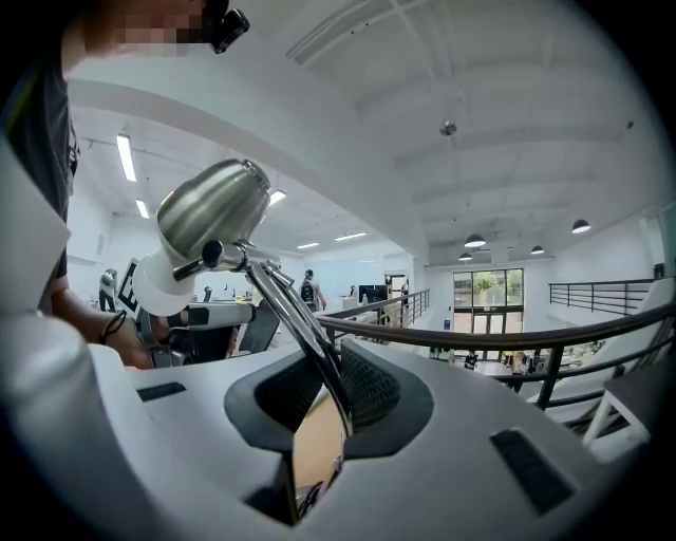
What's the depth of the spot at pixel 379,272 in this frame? about 5.77 metres
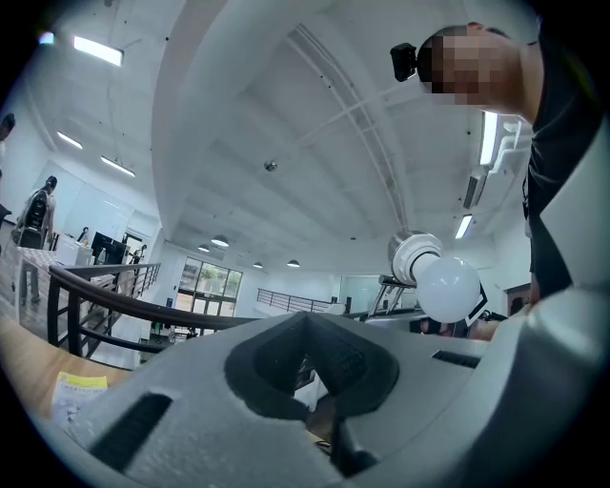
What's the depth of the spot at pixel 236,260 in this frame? about 7.07 metres
